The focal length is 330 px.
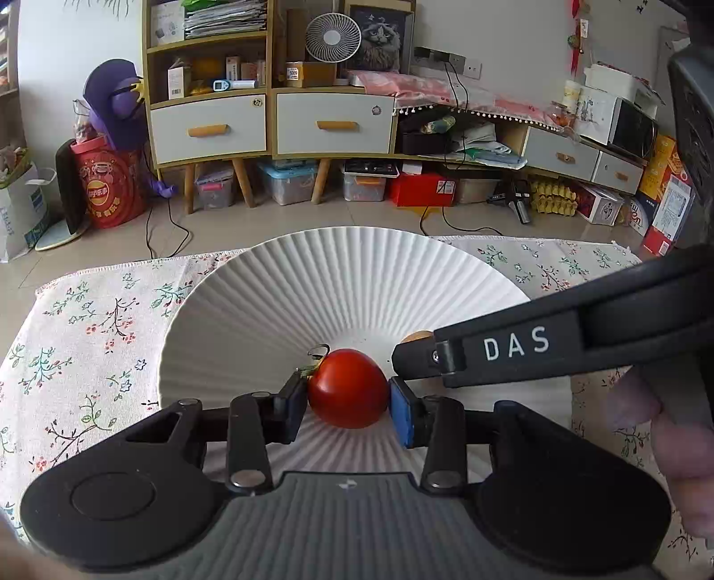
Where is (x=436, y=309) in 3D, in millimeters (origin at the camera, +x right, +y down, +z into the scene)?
(57, 2, 206)

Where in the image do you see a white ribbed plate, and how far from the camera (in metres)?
(340,276), 0.217 metres

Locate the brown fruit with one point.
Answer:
(417,336)

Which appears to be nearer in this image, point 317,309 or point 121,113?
point 317,309

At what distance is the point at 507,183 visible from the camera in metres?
1.135

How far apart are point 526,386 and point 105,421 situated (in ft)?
0.770

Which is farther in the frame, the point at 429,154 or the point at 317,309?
the point at 429,154

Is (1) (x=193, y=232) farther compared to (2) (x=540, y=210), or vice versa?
(2) (x=540, y=210)

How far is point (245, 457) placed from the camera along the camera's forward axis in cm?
6.8

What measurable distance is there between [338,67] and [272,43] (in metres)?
0.296

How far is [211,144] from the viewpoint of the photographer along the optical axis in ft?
2.794

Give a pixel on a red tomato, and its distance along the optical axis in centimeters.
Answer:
(347,387), 14.1 centimeters

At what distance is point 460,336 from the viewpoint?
0.278ft

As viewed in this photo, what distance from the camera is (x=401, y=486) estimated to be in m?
0.056

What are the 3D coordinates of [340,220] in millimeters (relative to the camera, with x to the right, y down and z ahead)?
(-22, -267, 1019)

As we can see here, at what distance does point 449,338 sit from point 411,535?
5.6cm

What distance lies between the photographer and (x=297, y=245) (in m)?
0.219

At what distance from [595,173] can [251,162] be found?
146.5 centimetres

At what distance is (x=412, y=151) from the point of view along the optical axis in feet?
3.228

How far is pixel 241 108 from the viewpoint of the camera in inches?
31.50
